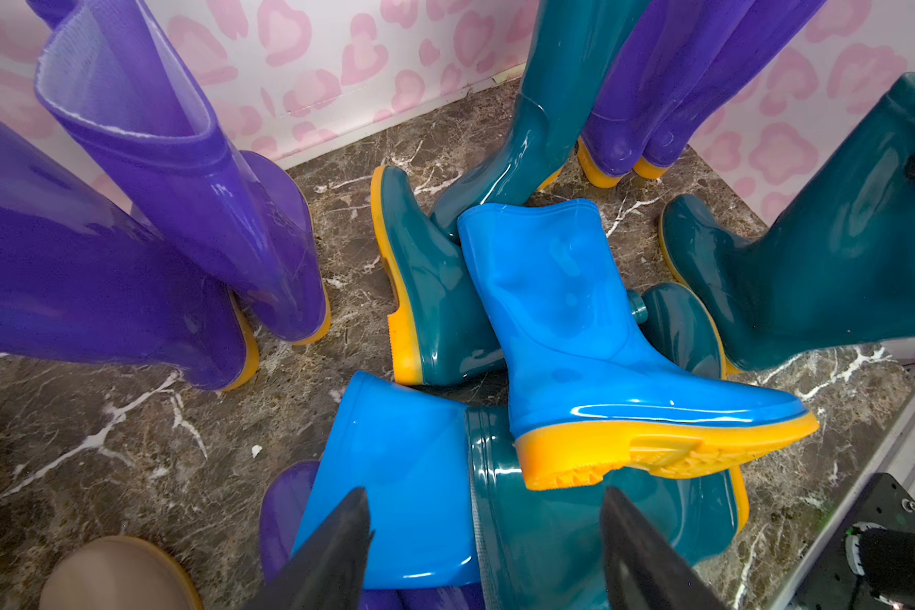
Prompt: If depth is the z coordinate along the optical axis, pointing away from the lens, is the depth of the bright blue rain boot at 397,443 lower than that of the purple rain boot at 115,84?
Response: No

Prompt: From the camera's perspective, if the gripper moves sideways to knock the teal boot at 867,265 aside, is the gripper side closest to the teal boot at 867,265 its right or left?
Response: Right

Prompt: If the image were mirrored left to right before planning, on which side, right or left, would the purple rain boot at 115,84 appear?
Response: Right

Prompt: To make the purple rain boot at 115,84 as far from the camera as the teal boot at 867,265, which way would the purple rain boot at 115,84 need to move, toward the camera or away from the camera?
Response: Away from the camera

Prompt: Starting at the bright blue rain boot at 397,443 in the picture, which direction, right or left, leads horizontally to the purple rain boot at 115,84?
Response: Left

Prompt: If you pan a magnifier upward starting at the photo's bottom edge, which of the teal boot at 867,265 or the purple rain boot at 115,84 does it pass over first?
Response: The teal boot

